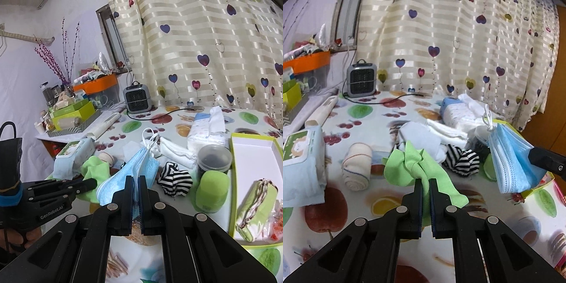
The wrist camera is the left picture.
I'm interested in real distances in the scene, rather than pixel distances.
distance from pixel (41, 154) to pixel (148, 166) is roughly 122 centimeters
Pixel (211, 215) has a depth from the camera of 18 centimeters.
Pixel (148, 166) lies at roughly 15 centimeters from the camera.
